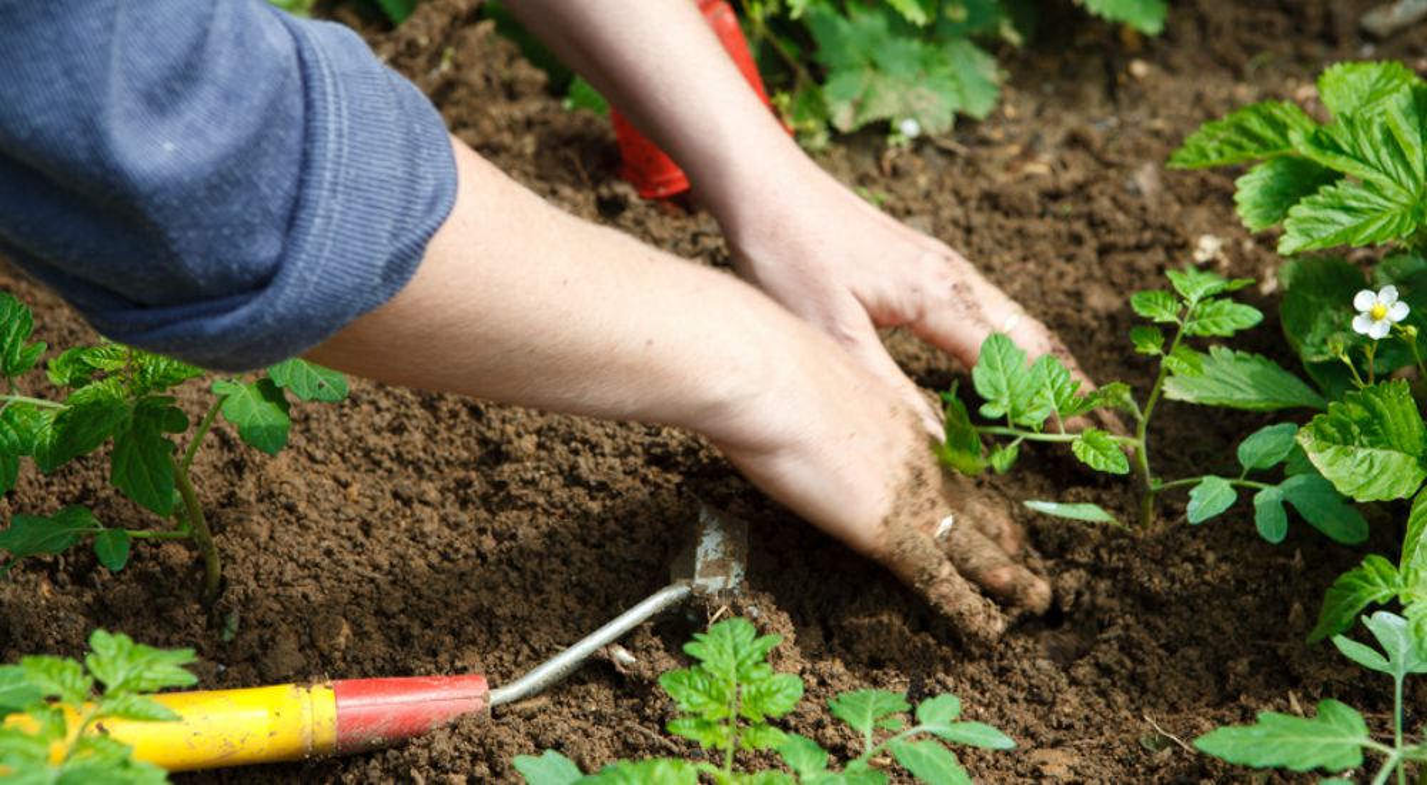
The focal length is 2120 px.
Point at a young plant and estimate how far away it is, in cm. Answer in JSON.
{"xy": [1173, 380], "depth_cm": 101.8}
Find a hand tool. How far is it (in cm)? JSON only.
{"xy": [400, 701], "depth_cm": 90.6}
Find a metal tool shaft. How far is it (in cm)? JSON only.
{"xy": [590, 645], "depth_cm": 93.9}
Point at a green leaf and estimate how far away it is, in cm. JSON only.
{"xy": [1293, 740], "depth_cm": 80.4}
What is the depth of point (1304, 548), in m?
0.996
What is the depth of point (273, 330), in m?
0.746
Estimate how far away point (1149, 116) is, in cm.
131.6
